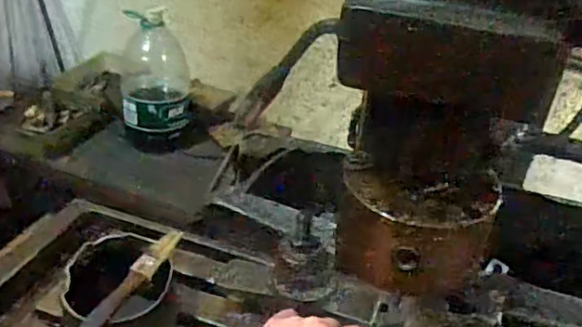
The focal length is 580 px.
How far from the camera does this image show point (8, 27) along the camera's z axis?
213.8 cm

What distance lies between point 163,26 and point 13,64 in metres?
0.96

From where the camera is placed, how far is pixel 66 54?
2147 millimetres

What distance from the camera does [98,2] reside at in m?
2.17

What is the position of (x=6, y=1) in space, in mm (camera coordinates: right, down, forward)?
(-998, -570, 2117)

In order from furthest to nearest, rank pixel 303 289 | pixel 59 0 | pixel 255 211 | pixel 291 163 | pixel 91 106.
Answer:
pixel 59 0
pixel 91 106
pixel 291 163
pixel 255 211
pixel 303 289

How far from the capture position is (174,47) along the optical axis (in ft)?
4.93

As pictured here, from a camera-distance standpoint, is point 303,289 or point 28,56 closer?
point 303,289

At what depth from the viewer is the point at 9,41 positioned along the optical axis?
2148 mm

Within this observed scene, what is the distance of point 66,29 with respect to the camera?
2.13 metres

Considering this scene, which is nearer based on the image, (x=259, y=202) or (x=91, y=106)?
(x=259, y=202)

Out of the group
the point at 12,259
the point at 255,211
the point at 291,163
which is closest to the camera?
the point at 12,259

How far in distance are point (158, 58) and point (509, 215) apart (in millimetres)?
1018

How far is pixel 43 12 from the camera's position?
2.09 metres

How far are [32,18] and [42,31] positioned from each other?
5.6 cm

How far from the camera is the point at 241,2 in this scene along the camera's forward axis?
1.85 metres

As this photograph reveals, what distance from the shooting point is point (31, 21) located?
6.966ft

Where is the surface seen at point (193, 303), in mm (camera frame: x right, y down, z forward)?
(-98, 142, 591)

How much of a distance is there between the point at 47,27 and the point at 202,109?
81.4 centimetres

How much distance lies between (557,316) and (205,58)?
1522 millimetres

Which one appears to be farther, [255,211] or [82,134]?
[82,134]

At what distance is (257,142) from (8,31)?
5.349 feet

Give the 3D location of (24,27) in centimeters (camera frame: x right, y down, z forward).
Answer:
(-94.3, -48.2, 212.8)
